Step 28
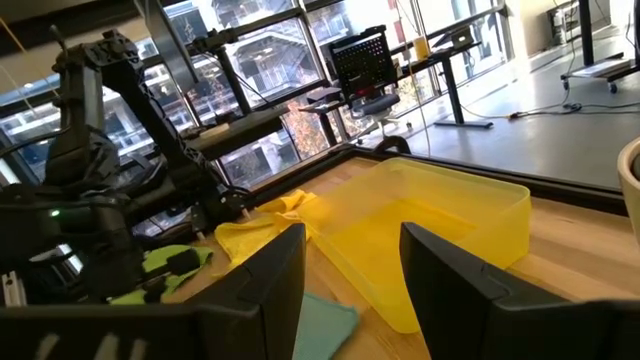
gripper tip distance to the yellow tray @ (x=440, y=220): 35.6 centimeters.
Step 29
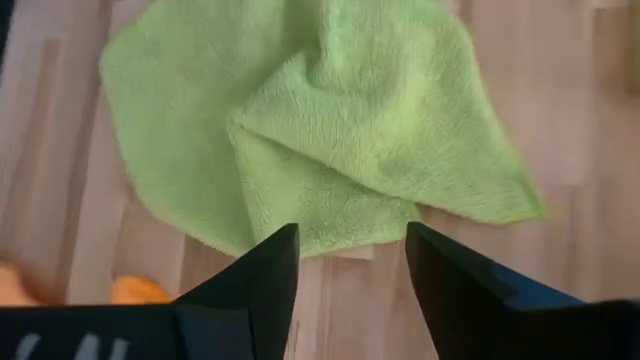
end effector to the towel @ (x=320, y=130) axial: 10.7 centimeters.
